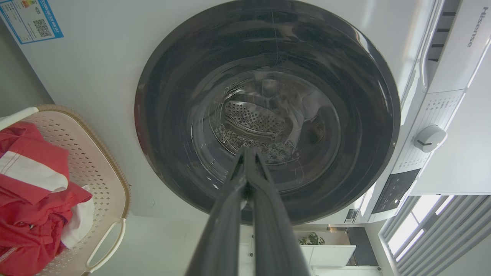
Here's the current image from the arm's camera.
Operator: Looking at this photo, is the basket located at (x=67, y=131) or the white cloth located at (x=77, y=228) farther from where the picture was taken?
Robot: white cloth
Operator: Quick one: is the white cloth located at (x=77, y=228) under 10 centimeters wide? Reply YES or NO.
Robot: YES
